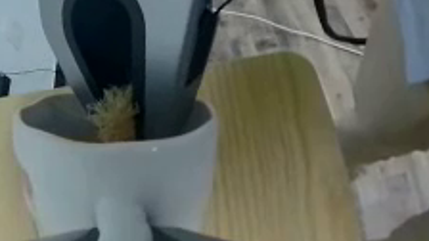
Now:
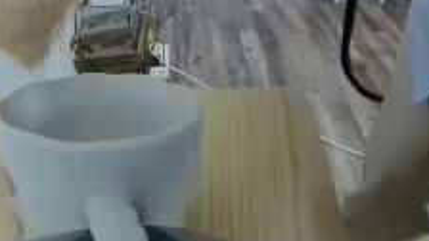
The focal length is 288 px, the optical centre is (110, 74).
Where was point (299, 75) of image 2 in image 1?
out of view
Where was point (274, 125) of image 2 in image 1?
[278, 92]
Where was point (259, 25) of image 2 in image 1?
out of view
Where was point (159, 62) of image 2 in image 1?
out of view
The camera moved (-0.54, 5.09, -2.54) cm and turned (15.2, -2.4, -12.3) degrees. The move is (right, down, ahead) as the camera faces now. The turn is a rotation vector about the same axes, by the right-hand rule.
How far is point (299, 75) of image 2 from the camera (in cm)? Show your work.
Match in image 1: out of view, so can't triangulate
Estimated depth: about 103.8 cm
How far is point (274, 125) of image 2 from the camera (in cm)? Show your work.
Match in image 1: (278, 92)
Lens distortion: too large to triangulate
Estimated depth: about 20.1 cm
